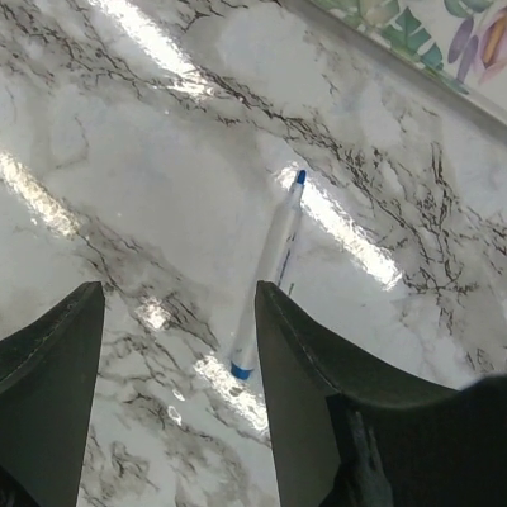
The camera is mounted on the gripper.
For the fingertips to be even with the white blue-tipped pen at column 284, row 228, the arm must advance 85 millimeters.
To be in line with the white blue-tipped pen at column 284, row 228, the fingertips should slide 51 millimeters right.
